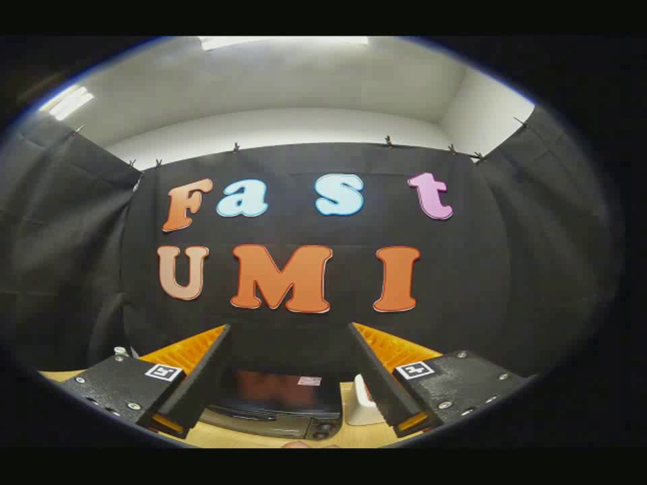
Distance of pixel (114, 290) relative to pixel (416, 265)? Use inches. 58.3 inches.
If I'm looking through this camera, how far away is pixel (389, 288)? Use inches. 30.8 inches.
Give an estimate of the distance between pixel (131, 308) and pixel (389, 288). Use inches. 50.1 inches.
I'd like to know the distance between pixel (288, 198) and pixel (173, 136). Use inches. 72.1 inches.
